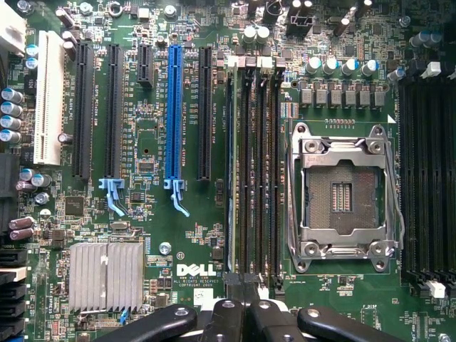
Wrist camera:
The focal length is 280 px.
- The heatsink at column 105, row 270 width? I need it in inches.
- Approx. 1.8in
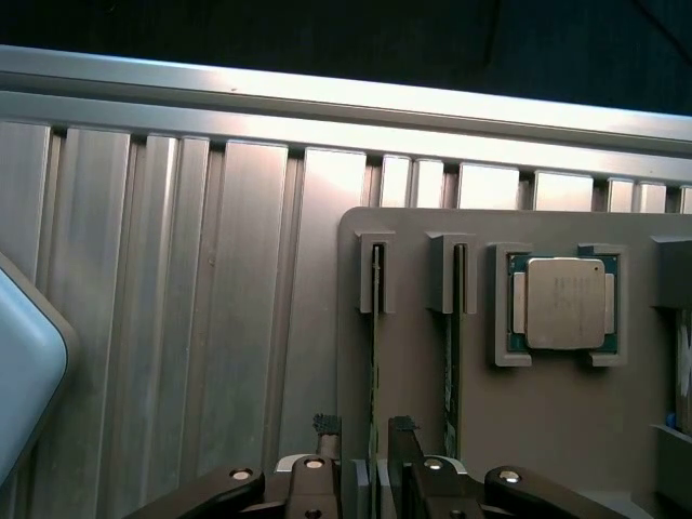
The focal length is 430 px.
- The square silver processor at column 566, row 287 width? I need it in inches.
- Approx. 1.5in
